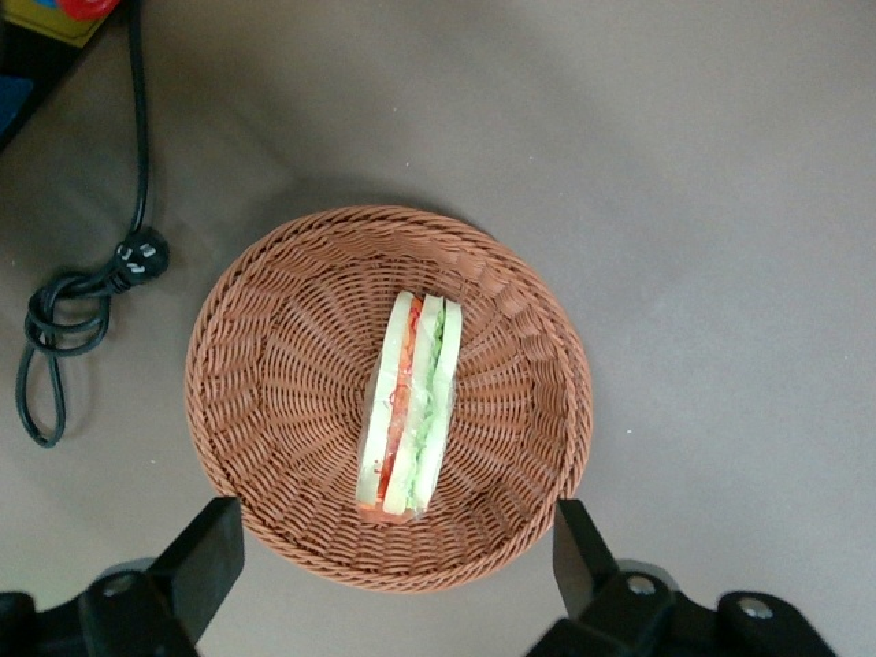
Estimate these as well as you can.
### Which border of the image, right or left, is farther from the whole basket at (288, 336)?
Right.

### Of the two sideways gaps around the whole basket at (288, 336), is the gap to the left border the larger one?
No.

